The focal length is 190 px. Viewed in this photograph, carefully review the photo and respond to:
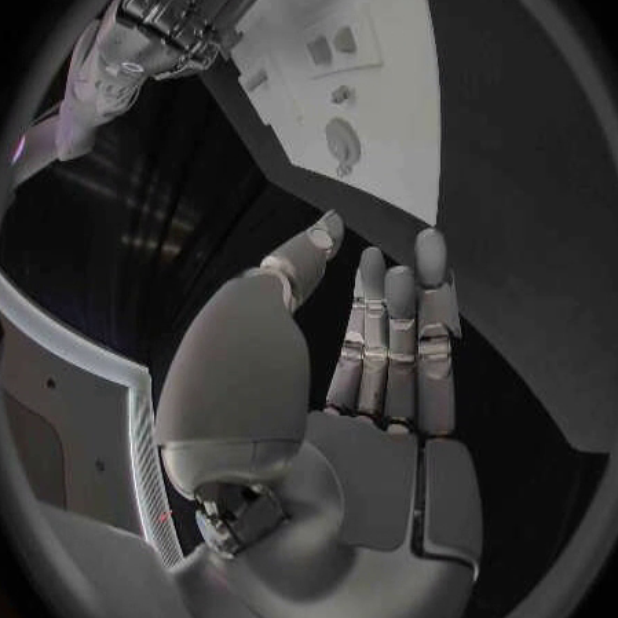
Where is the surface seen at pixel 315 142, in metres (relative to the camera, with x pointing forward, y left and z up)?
(0.282, -0.010, 0.237)

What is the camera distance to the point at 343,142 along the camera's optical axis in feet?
0.685

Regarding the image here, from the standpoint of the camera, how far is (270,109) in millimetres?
291

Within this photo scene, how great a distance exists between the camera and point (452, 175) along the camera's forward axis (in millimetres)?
138

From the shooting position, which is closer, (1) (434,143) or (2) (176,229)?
(1) (434,143)

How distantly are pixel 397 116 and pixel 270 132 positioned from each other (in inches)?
15.59

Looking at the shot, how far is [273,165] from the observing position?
0.591 meters

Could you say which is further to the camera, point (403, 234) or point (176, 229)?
point (176, 229)

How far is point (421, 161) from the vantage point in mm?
150

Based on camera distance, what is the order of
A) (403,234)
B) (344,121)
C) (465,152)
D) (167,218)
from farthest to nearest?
(167,218), (403,234), (344,121), (465,152)

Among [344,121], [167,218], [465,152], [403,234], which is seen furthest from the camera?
[167,218]

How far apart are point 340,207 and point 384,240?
13.6cm

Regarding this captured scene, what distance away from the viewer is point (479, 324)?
0.238m

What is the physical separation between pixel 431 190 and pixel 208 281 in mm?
1364

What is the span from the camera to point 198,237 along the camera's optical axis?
1.051m

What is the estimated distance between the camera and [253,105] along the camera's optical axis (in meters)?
0.312

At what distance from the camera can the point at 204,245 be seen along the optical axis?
110.9cm

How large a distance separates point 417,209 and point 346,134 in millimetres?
123

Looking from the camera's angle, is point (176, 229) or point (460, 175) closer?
point (460, 175)

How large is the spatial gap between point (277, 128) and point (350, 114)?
9.67 inches

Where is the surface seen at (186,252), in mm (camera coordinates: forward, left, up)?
(1059, 803, 292)

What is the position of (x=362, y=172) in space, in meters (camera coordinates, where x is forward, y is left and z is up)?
(0.248, -0.080, 0.166)

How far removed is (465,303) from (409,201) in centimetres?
17.5
